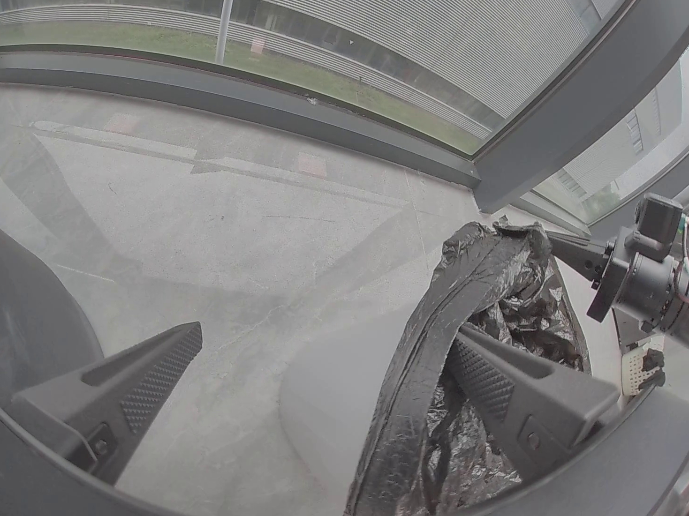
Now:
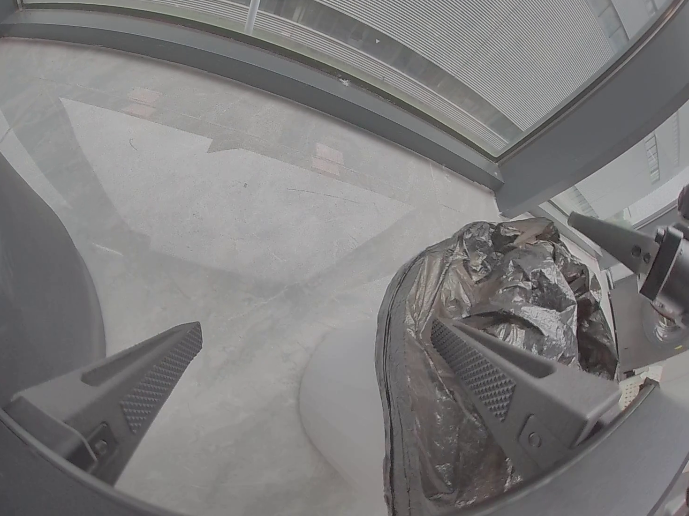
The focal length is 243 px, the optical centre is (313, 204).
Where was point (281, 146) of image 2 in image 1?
[254, 174]
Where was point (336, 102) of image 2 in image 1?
[306, 123]
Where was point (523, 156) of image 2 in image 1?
[498, 152]
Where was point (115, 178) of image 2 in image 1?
[99, 224]
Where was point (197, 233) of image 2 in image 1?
[182, 269]
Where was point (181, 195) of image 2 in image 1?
[163, 234]
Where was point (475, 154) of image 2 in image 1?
[449, 155]
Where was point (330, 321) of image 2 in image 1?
[316, 339]
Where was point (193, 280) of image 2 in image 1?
[182, 314]
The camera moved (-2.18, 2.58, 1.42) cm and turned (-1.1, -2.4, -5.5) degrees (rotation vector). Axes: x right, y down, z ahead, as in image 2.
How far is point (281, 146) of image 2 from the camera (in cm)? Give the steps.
Same point in image 1: (254, 174)
Lens distortion: small
With the camera's turn undone = (254, 174) rotated by (1.1, 2.4, 5.5) degrees = (268, 165)
Shift in y = 165 - 146 = 19 px
Pixels from centre = 165 - 204 = -39 px
Depth = (focal length × move down - pixels from centre × move ahead) / shift = (243 × 2.58 - (-39) × 1.42) / 19 = (626.94 - (-55.38)) / 19 = 682.32 / 19 = 35.9 cm
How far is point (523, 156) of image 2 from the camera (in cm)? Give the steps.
Same point in image 1: (498, 152)
Lens distortion: too large to triangulate
Depth ≈ 49.8 cm
